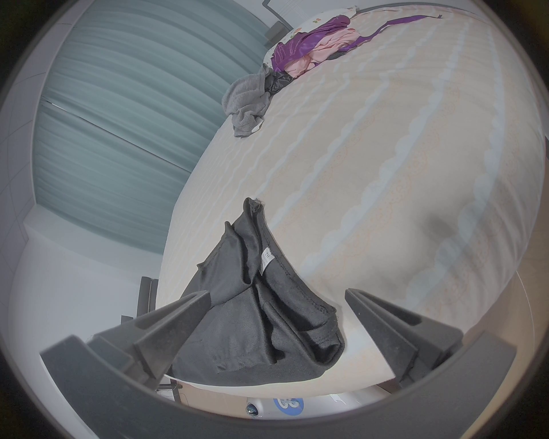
(1) I wonder if the spot at (290, 256) is further away from the camera than the spot at (202, 111).
Solution: no
(2) I wonder if the spot at (303, 326) is further away from the camera than the spot at (298, 168).
Solution: no
(3) I wonder if the spot at (374, 210) is further away from the camera than the spot at (143, 212).
Solution: no
